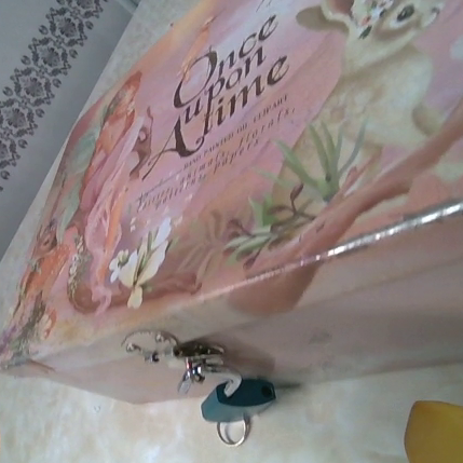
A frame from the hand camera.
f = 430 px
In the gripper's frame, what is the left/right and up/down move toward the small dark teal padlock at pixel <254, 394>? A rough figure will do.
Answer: 2 centimetres to the right and 5 centimetres down.
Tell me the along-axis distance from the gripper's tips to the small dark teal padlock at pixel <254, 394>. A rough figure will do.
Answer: 6 centimetres.
